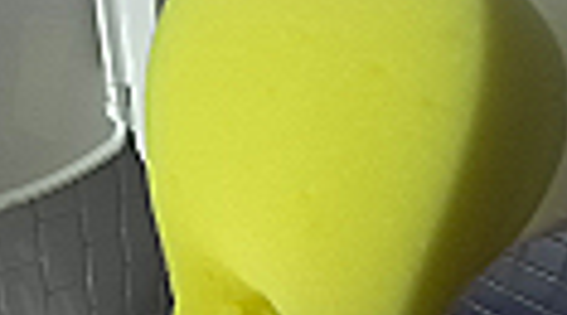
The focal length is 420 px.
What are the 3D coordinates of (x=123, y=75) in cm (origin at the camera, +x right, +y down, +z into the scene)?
(-17.9, -9.2, 46.1)

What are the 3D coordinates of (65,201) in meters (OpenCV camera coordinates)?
(-0.387, 0.078, 0.728)

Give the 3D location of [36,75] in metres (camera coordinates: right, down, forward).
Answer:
(-0.267, -0.089, 0.437)

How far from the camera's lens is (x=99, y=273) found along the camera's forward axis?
2.722 feet

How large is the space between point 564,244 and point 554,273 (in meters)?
0.04

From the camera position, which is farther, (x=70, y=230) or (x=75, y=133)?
(x=70, y=230)

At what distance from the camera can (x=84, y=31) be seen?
1.502ft

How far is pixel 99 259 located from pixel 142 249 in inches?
3.69

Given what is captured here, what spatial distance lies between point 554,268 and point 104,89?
62.4 centimetres

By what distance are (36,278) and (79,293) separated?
99 millimetres

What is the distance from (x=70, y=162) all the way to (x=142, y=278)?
1.730ft

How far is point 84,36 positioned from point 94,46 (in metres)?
0.01

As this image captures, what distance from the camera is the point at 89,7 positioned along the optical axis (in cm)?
45.6

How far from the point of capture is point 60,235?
74.4cm

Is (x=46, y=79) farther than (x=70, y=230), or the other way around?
(x=70, y=230)

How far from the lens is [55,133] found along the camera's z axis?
1.481 feet

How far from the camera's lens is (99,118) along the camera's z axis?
0.47 m

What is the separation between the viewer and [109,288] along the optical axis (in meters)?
0.86

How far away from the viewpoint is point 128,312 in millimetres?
916

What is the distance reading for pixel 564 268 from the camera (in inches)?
22.99
